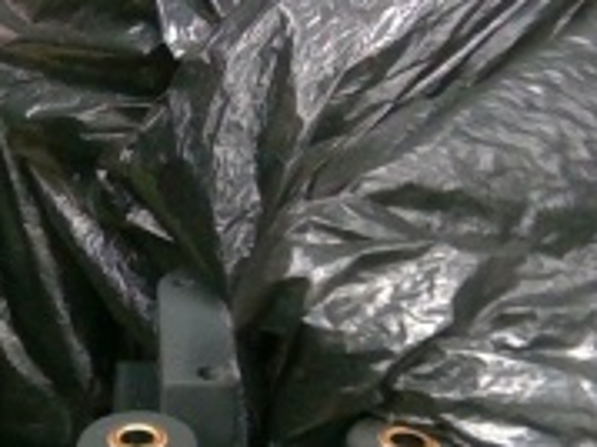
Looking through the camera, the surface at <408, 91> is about 12.3 centimetres away.
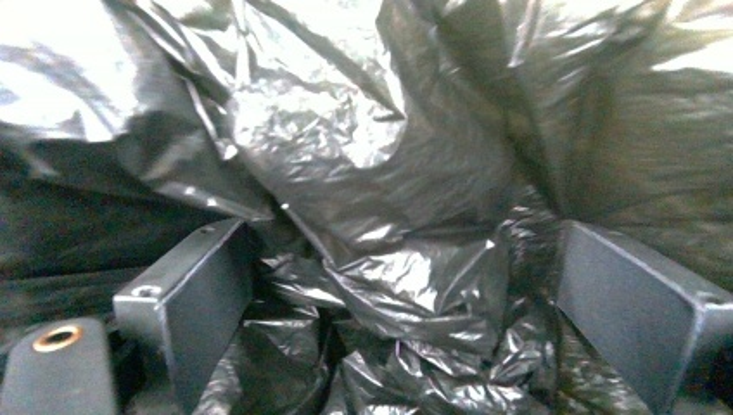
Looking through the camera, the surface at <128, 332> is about 6.3 centimetres away.
